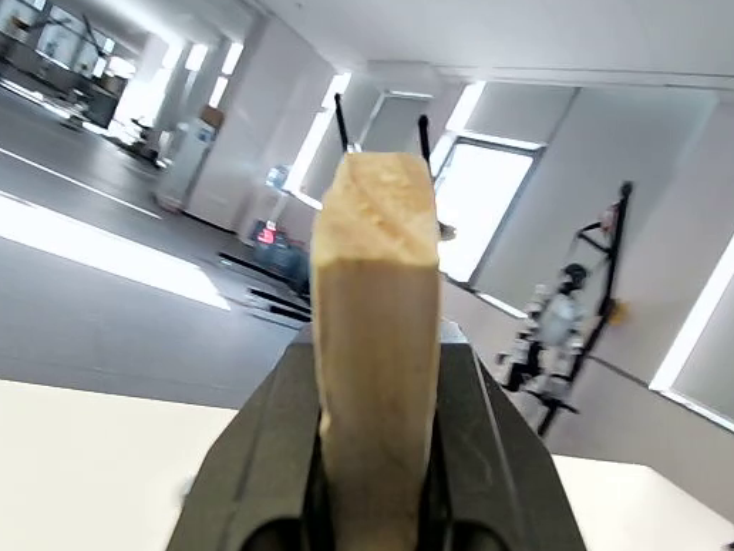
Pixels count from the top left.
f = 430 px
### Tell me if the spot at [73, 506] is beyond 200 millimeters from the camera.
yes

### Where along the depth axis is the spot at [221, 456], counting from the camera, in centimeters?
6.1 centimeters

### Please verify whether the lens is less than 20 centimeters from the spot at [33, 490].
no

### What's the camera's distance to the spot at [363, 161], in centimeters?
7.6 centimeters

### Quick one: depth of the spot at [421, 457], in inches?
2.3 inches

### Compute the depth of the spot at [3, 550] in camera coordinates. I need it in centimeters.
23.8 centimeters

